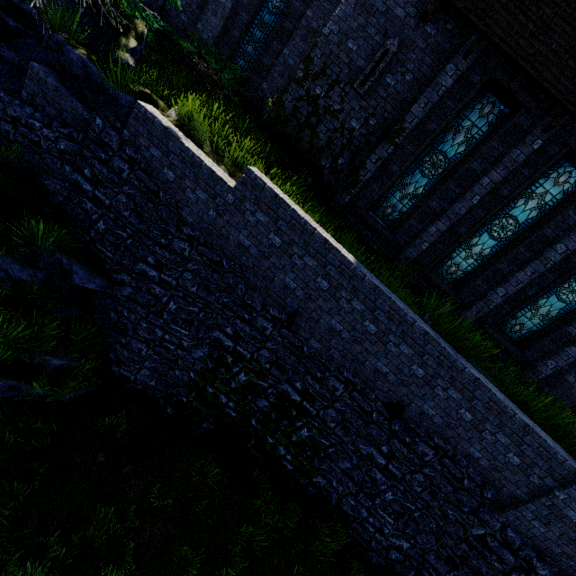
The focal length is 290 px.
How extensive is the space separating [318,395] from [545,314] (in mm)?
8392

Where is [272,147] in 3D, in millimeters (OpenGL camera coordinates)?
(-556, 4971, -10164)

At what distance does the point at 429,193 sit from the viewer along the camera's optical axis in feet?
30.9

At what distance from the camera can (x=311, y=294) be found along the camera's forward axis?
6.87m

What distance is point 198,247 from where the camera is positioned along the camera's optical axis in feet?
23.7

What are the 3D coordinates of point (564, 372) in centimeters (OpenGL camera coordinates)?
(961, -292, -1000)

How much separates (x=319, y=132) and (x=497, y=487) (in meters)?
11.3

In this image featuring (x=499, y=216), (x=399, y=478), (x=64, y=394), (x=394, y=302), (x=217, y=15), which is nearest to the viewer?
(x=394, y=302)

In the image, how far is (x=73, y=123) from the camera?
731cm

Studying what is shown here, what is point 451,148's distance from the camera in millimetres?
9039

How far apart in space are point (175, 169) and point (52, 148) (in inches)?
131

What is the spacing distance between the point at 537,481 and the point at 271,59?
1665cm

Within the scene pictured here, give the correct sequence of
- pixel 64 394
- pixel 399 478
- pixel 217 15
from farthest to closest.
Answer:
pixel 217 15, pixel 399 478, pixel 64 394

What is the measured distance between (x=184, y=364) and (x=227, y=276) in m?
2.79

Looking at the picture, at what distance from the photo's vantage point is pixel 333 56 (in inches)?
361

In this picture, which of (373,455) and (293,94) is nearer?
(373,455)

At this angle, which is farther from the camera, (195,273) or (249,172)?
(195,273)

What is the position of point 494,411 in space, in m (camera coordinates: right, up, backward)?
(4.64, -2.78, -6.47)

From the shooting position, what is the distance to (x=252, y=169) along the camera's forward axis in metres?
6.43

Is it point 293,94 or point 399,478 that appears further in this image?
point 293,94

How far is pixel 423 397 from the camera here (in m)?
6.84

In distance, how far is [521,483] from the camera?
6.80 m

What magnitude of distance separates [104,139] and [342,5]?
8.03 metres
